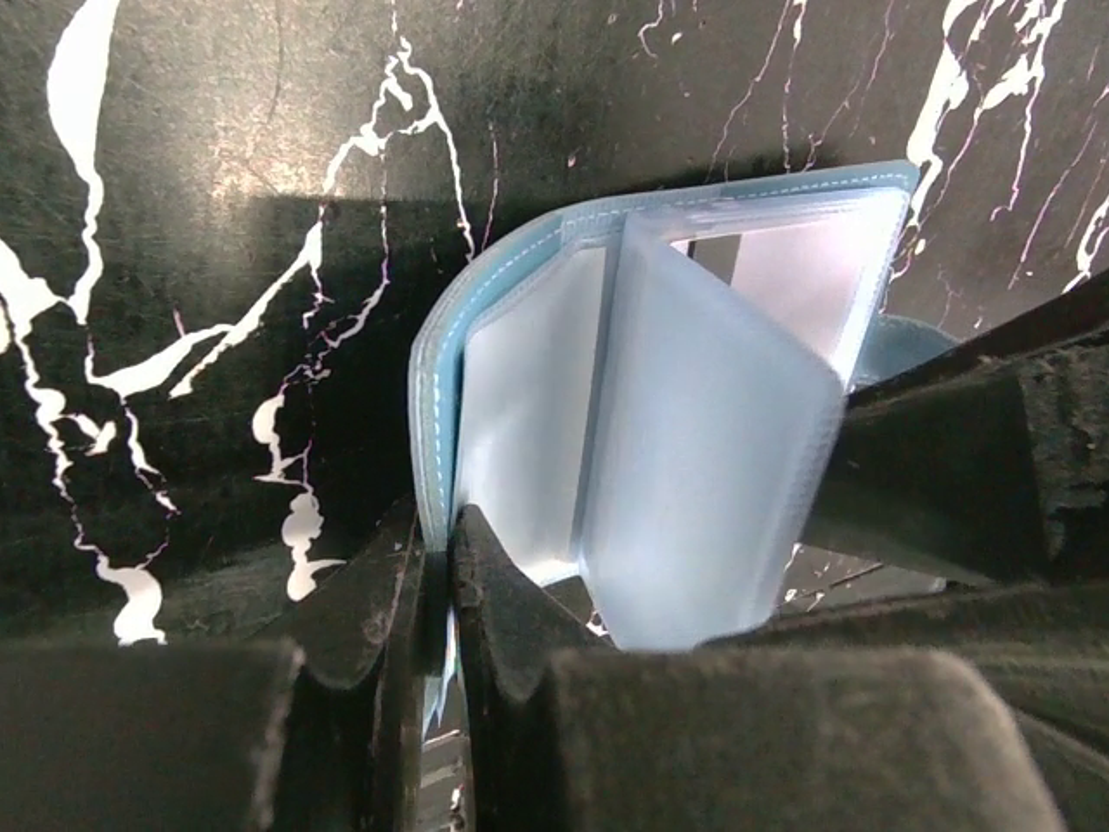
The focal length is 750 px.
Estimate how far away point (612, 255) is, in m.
0.146
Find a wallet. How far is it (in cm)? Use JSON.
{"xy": [635, 373], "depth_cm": 14.7}
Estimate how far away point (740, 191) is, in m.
0.160
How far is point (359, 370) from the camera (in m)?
0.139
